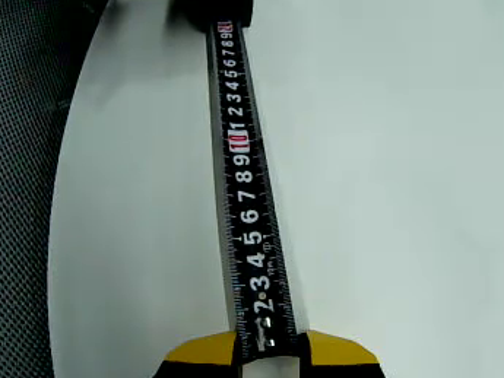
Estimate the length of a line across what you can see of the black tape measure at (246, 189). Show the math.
Physical size: about 2.1 cm
Endpoints: (222, 194), (269, 186)
Size in pixels = sqrt((269 - 222)^2 + (194 - 186)^2) = 48 px
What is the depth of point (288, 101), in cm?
17.7
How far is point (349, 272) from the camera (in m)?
0.138
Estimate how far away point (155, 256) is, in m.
0.143
